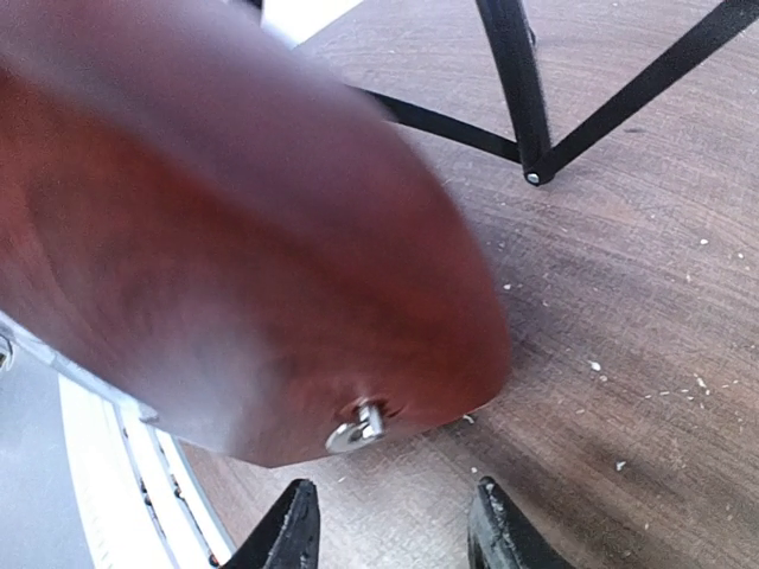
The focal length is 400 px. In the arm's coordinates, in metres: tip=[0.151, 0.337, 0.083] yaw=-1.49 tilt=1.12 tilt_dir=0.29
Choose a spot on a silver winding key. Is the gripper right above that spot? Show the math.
Silver winding key: at (356, 429)
Where the gripper would land: (464, 514)
Error right in the image ≈ -0.010 m
Error up in the image ≈ 0.020 m
Image right, in the arm's axes = (cos(yaw), sin(yaw)) = (cos(-1.49), sin(-1.49)) = (0.081, -0.997)
Image up, in the arm's axes = (-sin(yaw), cos(yaw)) = (0.997, 0.081)
Move = error right · image right + error up · image up = -0.010 · (0.081, -0.997) + 0.020 · (0.997, 0.081) = (0.019, 0.012) m
New position = tip + move = (0.151, 0.337) + (0.019, 0.012) = (0.170, 0.349) m
Length of the move = √(0.019² + 0.012²) = 0.022 m
Lined up (within 0.02 m)? 0.022 ≥ 0.02, so no
